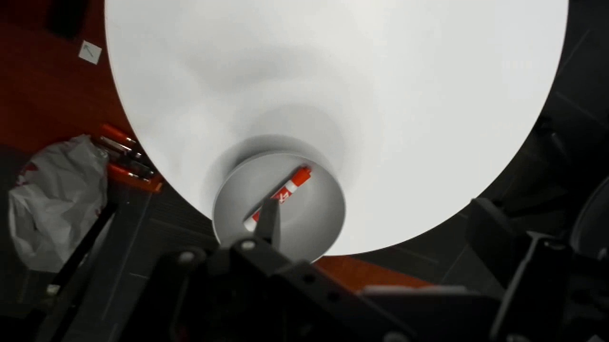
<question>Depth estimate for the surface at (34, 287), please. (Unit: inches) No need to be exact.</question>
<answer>About 48 in.</answer>
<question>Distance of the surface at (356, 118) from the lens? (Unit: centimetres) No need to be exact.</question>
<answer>It's 49 cm away.</answer>
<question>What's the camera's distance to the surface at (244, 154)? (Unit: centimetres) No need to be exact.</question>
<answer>It's about 48 cm away.</answer>
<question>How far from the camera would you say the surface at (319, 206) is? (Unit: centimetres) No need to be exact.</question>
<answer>The depth is 50 cm.</answer>
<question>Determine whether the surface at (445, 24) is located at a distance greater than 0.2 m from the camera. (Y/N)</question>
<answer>Y</answer>
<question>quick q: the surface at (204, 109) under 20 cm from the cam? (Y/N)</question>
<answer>N</answer>
